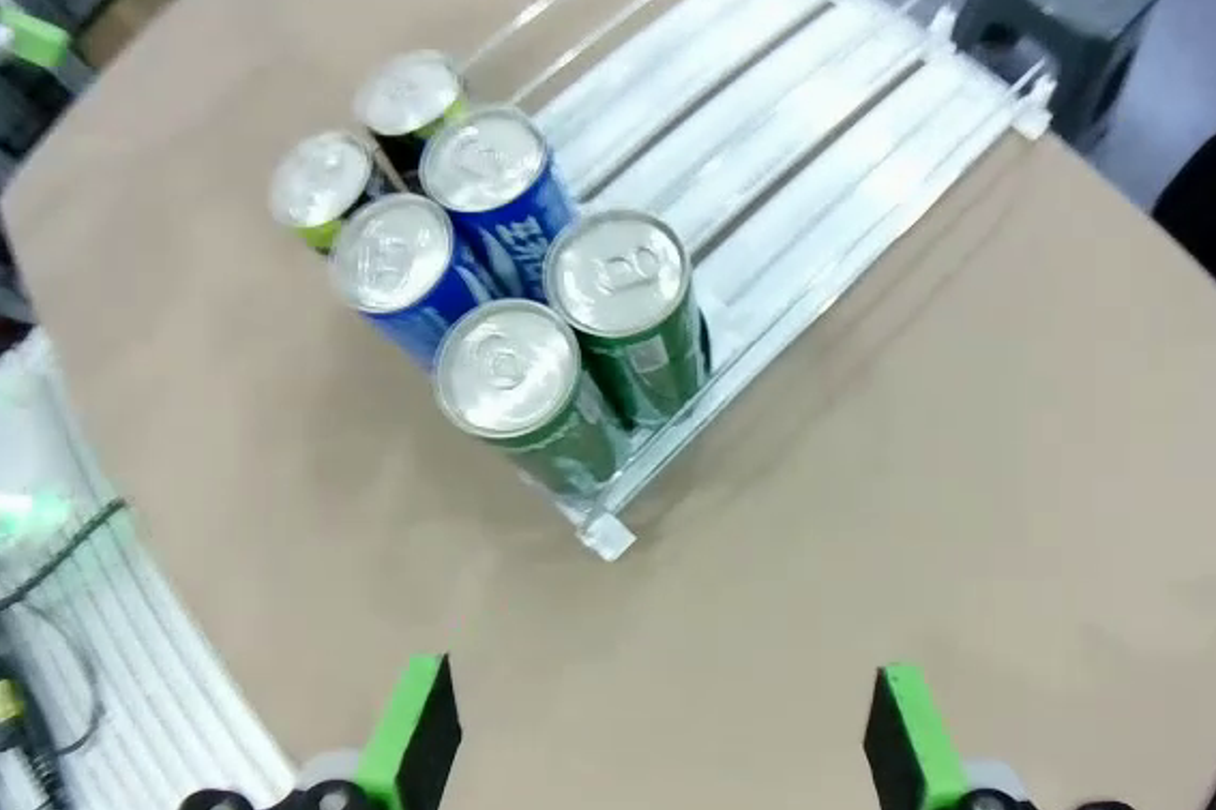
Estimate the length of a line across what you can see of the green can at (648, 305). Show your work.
True span ≈ 4.4 cm
Endpoints: (582, 345), (689, 282)
Apparent span = √((689 − 582)² + (345 − 282)²) = 124 px
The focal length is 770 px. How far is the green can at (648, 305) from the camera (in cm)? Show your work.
Distance = focal length × true span / apparent span = 770 × 4.4 / 124 = 27.3 cm
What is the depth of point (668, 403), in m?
0.35
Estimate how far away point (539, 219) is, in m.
0.30
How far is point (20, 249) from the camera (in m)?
0.51
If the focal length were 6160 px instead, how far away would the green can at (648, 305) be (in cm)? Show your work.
Distance = focal length × true span / apparent span = 6160 × 4.4 / 124 = 218.6 cm
